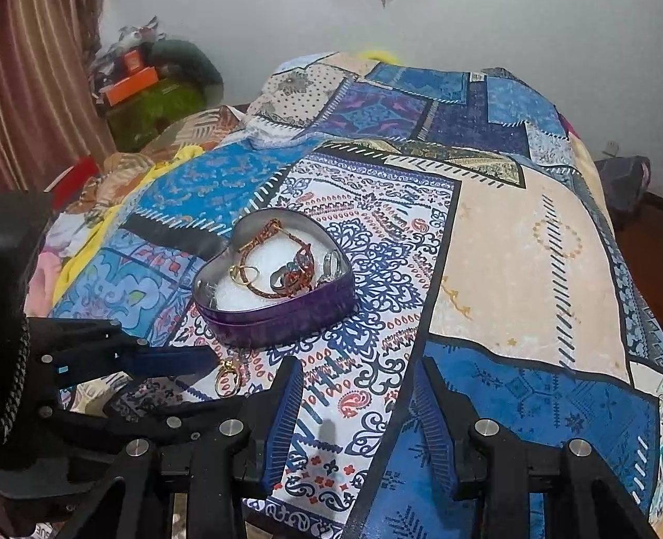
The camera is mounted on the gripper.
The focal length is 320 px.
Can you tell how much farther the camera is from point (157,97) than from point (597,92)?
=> 15.2 inches
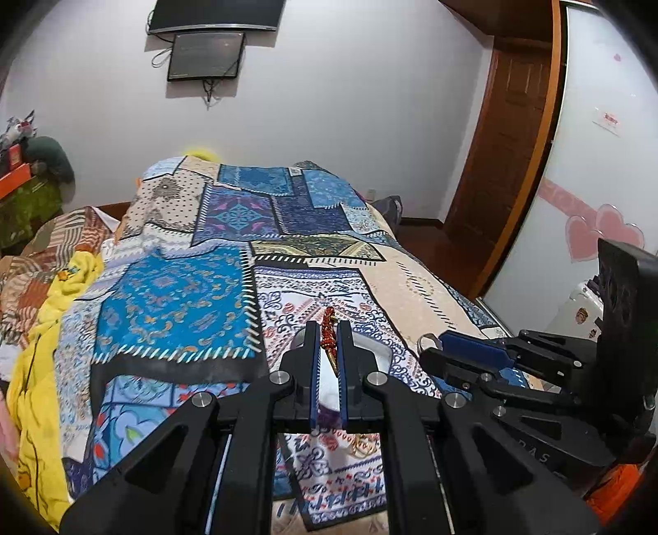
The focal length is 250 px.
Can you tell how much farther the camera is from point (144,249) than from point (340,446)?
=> 8.9 inches
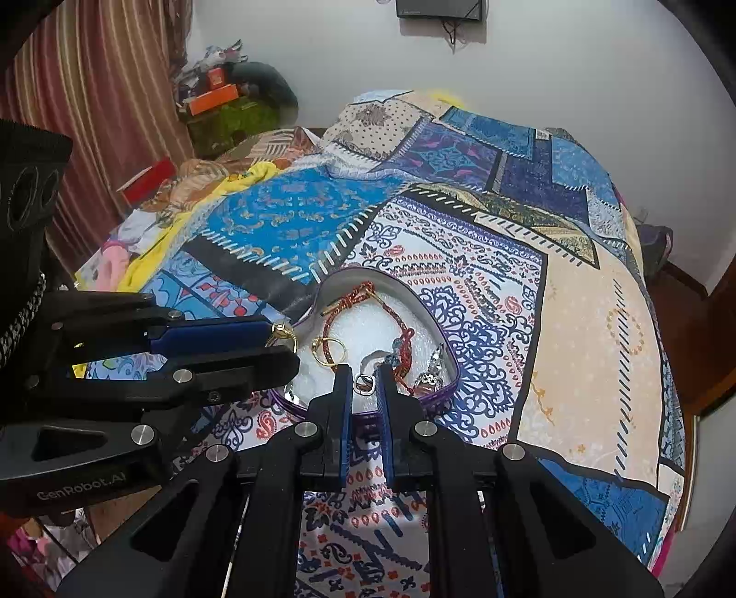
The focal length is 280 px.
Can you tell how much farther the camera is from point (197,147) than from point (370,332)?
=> 48.6 inches
